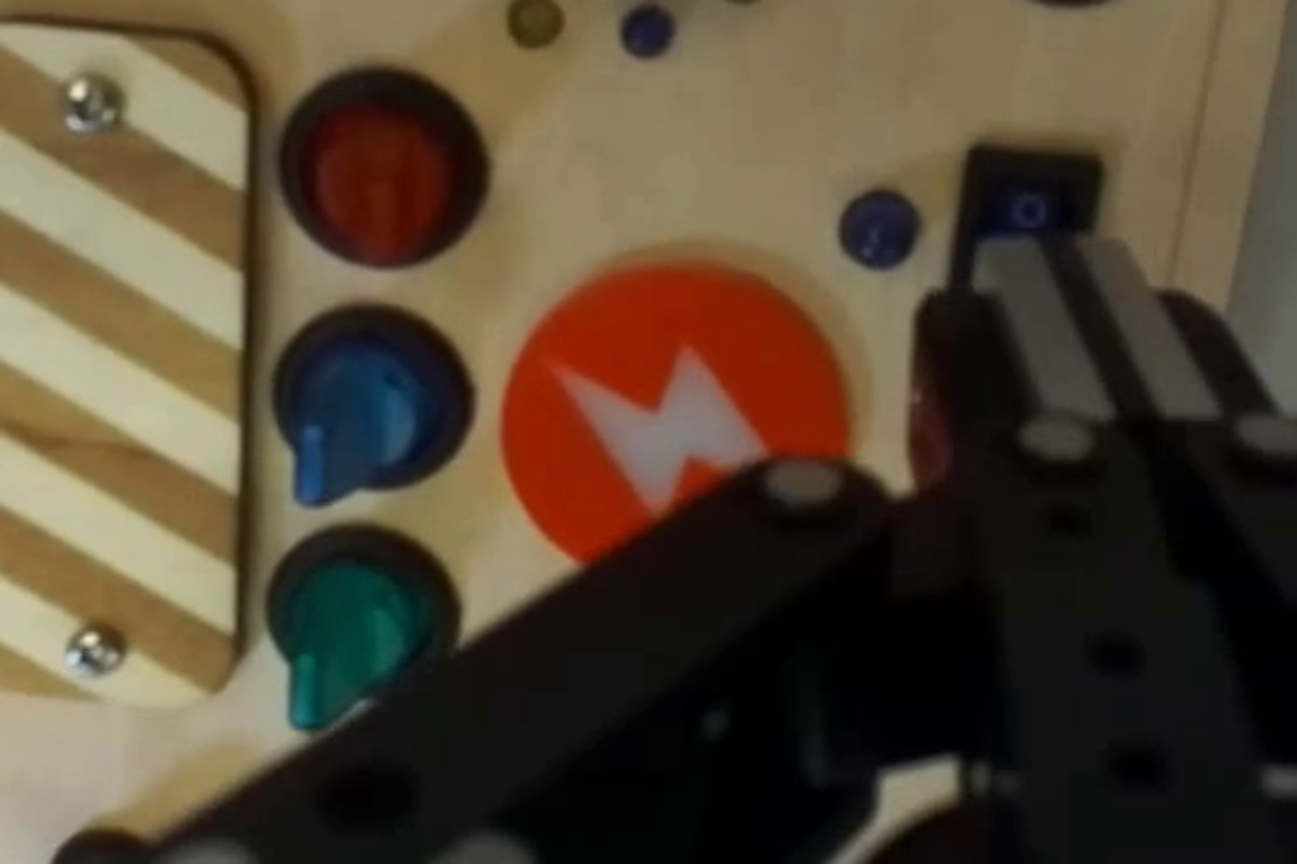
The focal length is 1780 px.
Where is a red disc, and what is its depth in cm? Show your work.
Pixel: (383, 160)
Opposite edges: (379, 105), (379, 265)
Span in pixels = 265 − 105 = 160 px
Physical span ≈ 1.8 cm
Depth = focal length × physical span ÷ span in pixels = 1780 × 1.8 ÷ 160 = 20.0 cm
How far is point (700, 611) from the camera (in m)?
0.108
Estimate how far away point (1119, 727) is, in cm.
9.2
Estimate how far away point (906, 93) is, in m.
0.192
